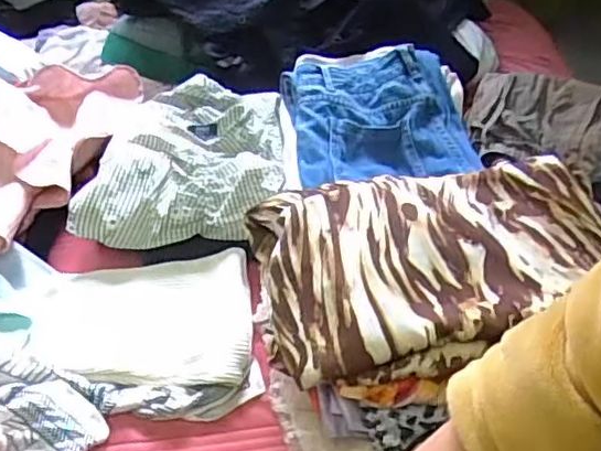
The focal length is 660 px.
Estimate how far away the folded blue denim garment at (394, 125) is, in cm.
92.2
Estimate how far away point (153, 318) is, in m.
0.757
